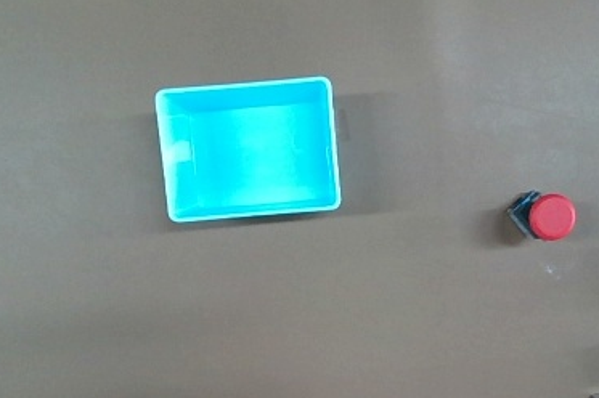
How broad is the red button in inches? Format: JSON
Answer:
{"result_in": 1.5}
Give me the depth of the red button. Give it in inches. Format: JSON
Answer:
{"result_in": 20.2}
